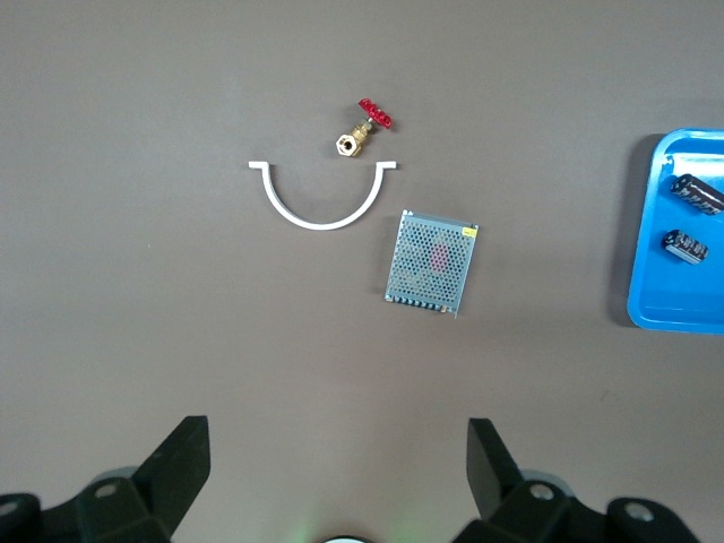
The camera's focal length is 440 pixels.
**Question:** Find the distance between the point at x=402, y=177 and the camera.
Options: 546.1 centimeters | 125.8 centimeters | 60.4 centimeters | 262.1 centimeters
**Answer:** 60.4 centimeters

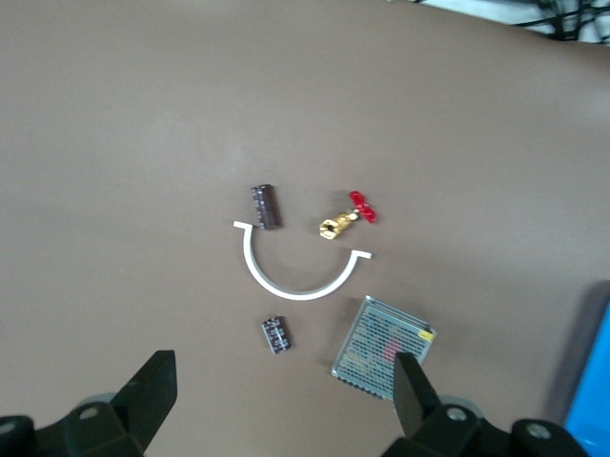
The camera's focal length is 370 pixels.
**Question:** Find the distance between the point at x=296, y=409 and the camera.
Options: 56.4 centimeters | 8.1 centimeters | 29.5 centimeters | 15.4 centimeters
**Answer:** 56.4 centimeters

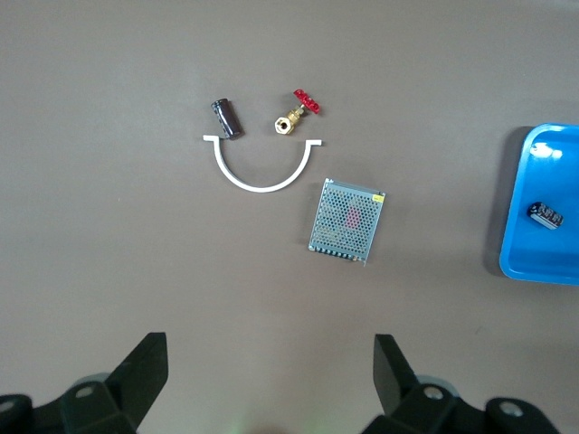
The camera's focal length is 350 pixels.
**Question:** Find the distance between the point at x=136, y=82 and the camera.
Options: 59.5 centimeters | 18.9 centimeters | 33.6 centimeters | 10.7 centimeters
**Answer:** 59.5 centimeters

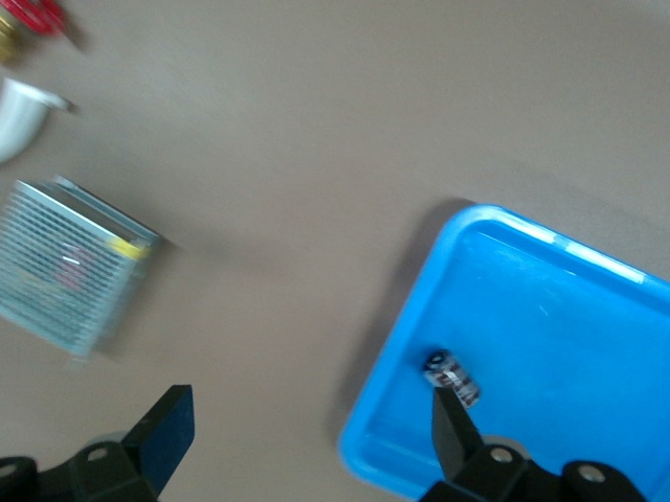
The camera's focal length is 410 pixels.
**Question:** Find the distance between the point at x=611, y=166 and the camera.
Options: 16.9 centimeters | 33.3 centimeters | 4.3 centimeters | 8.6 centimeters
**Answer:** 33.3 centimeters

